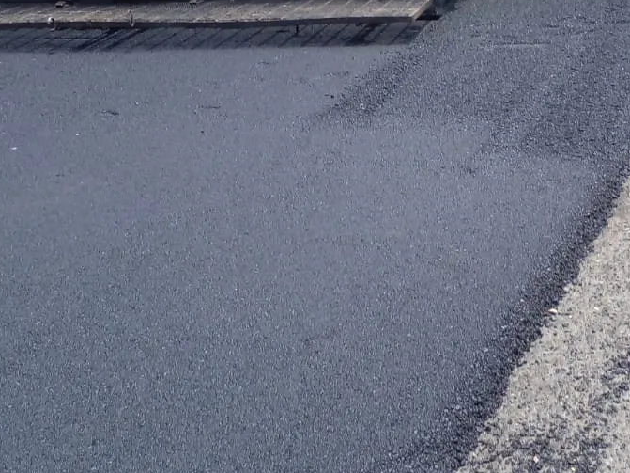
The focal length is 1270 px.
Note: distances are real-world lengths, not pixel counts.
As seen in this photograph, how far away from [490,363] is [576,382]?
246mm

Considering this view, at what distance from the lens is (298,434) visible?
3.33m

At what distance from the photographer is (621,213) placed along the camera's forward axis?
4461mm

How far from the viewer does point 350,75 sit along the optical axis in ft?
20.6

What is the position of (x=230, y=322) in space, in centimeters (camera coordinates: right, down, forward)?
(-25, 26, 395)

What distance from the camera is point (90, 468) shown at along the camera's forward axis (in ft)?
10.7

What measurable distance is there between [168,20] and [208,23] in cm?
25

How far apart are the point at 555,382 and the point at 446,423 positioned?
0.37m

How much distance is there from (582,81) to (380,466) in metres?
3.17

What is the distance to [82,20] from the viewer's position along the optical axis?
7167mm

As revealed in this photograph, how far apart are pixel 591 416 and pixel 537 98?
261 centimetres

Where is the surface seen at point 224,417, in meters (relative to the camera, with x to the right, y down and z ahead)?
(-0.23, 0.47, 3.45)

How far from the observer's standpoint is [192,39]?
23.5 feet

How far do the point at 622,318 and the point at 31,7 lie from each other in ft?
16.0

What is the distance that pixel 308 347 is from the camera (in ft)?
12.3

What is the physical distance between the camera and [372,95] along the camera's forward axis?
234 inches

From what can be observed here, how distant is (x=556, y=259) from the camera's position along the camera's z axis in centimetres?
415

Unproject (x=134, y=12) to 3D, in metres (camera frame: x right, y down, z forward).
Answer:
(-1.01, -1.26, 7.20)
